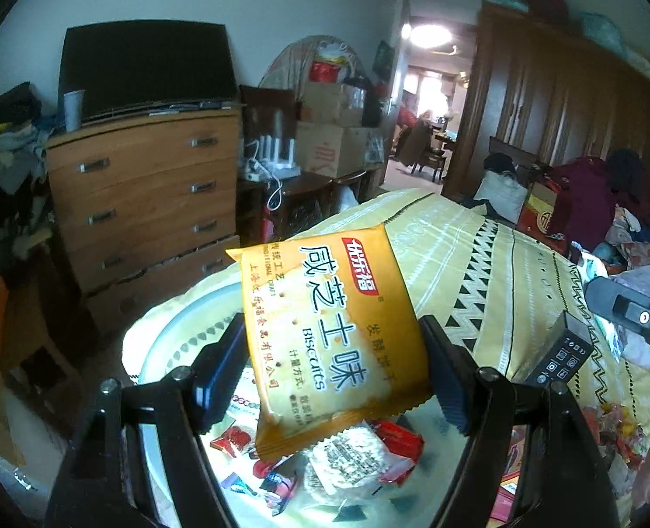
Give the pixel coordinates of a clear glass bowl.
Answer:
(159, 338)

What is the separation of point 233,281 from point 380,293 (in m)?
0.45

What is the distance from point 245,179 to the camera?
1205 millimetres

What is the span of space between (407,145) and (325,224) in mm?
3710

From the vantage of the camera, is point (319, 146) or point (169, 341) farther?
point (319, 146)

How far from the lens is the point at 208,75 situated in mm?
883

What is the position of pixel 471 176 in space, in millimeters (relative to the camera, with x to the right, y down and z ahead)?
(1160, -681, 1818)

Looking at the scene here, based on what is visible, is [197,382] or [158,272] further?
[158,272]

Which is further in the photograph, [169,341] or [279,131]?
[279,131]

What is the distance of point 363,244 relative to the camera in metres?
0.12

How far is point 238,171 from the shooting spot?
1191mm

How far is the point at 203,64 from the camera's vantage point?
2.778ft

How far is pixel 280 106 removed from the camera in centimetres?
142.6

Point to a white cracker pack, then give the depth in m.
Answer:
[347, 464], 0.213 m

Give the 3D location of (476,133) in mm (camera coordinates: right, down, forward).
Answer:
(1177, -1003, 1666)

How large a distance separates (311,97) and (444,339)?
1.71 metres

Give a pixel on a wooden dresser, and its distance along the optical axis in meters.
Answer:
(146,203), 0.768 meters

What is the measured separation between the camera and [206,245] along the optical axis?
109.0cm

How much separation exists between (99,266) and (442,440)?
3.448 ft

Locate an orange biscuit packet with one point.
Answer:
(330, 338)

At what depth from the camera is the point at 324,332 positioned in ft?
0.31
